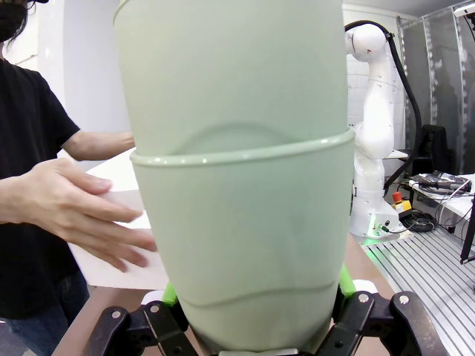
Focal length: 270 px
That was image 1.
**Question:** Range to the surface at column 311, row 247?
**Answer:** About 0.08 m

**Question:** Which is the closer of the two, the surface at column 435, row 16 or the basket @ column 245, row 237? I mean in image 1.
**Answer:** The basket @ column 245, row 237

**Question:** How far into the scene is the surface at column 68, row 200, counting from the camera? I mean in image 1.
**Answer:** About 0.24 m

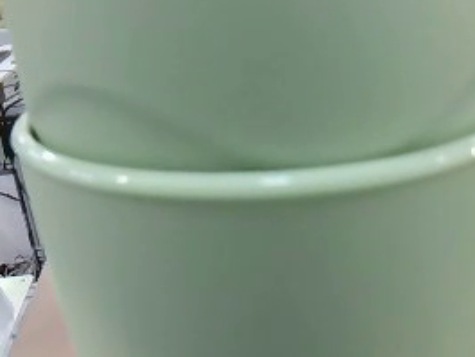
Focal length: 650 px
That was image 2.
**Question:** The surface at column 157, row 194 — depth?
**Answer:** About 0.07 m

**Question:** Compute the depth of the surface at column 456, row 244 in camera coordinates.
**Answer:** About 0.07 m

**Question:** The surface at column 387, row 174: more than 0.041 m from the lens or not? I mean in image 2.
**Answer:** Yes

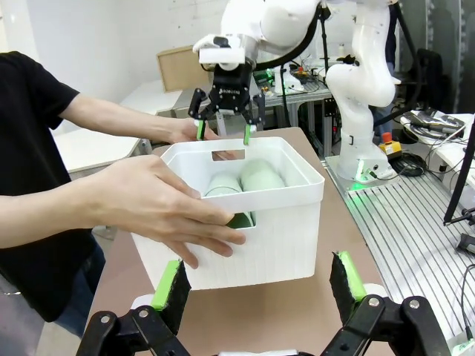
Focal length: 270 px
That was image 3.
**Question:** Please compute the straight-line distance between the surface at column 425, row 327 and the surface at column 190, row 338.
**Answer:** About 0.44 m

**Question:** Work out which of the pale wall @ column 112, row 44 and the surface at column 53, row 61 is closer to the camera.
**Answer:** The surface at column 53, row 61

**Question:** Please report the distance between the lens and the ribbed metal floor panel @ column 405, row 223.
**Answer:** About 0.72 m

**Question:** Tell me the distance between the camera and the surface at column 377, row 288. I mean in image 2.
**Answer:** About 0.07 m

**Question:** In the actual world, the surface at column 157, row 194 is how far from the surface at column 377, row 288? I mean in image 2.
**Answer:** About 0.03 m

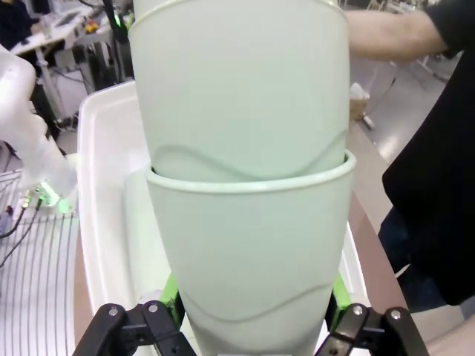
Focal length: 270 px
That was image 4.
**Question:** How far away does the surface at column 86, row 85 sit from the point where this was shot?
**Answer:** About 1.78 m

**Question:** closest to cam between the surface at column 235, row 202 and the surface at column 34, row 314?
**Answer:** The surface at column 235, row 202

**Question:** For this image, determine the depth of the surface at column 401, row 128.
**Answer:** About 2.20 m

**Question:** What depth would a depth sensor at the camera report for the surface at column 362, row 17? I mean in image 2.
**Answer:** About 0.06 m

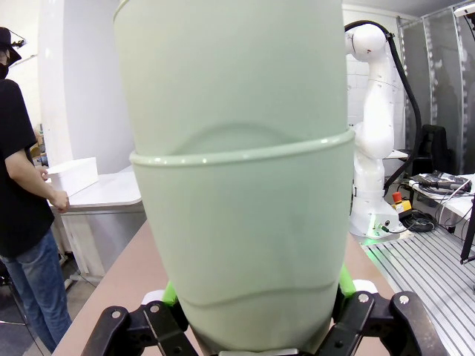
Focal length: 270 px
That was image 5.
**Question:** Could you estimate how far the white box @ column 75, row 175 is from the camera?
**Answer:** About 1.28 m

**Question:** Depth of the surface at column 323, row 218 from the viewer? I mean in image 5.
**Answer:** About 0.07 m

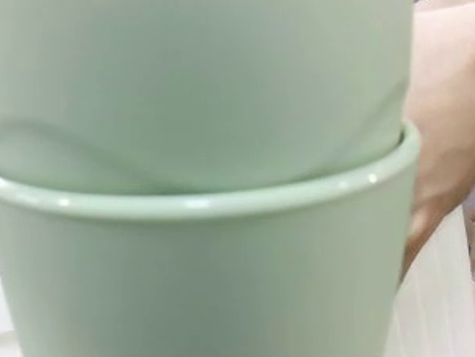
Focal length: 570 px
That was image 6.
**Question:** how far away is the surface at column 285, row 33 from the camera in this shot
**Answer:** About 0.07 m

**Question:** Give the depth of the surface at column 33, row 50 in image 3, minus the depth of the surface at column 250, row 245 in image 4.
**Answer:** 1.16 m

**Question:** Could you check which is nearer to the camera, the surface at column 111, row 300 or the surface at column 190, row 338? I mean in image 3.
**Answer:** The surface at column 190, row 338

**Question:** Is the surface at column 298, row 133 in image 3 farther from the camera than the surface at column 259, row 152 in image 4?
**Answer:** Yes

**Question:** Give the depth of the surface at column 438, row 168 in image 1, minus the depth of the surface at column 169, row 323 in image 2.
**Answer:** 2.21 m

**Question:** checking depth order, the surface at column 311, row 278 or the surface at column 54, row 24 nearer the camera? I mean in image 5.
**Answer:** The surface at column 311, row 278

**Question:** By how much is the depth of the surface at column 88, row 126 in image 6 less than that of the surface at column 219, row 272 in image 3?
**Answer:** 0.27 m

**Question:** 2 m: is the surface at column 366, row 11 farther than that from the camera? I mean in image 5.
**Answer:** Yes

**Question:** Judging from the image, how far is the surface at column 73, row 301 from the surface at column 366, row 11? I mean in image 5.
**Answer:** About 4.86 m

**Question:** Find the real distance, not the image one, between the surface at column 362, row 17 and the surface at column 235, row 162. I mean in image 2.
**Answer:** About 0.02 m

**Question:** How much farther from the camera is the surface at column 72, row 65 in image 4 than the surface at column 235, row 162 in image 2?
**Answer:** 1.67 m

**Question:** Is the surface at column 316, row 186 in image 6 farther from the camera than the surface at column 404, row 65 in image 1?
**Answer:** No

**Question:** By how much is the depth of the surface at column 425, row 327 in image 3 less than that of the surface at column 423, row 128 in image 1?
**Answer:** 2.41 m

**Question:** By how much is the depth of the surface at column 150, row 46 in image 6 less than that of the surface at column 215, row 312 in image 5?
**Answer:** 0.02 m

